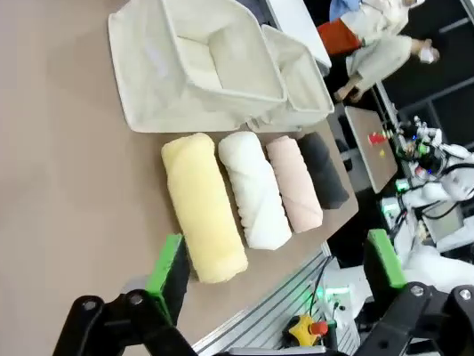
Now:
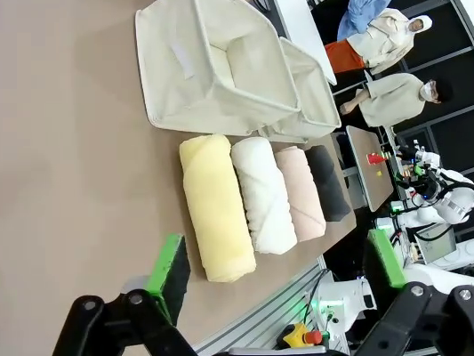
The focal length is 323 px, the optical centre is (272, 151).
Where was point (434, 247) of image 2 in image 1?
[442, 224]
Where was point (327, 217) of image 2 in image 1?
[325, 205]
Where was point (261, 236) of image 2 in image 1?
[253, 232]
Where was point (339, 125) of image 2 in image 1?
[332, 111]
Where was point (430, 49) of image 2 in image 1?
[426, 23]
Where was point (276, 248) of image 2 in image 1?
[269, 244]
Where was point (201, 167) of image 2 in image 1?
[184, 169]
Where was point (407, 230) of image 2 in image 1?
[413, 209]
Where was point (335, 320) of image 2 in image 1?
[342, 308]
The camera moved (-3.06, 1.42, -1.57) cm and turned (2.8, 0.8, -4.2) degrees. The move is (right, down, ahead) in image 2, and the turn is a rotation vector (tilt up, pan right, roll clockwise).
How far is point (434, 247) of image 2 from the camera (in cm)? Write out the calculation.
Same point in image 1: (442, 224)
Lens distortion: too large to triangulate
Depth ≈ 277.6 cm
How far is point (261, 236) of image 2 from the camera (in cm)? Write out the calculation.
Same point in image 1: (253, 232)
Lens distortion: small
Corrected for the turn = (253, 232) rotated by (-2.8, -0.8, 4.2) degrees = (242, 247)
Parallax in x = 242 - 261 = -19 px
Pixels from centre = 242 - 272 = -30 px
Depth = (focal length * move right - pixels from centre * move ahead) / parallax = (323 * (-3.06) - (-30) * (-1.57)) / (-19) = (-988.38 - 47.1) / (-19) = -1035.48 / (-19) = 54.5 cm
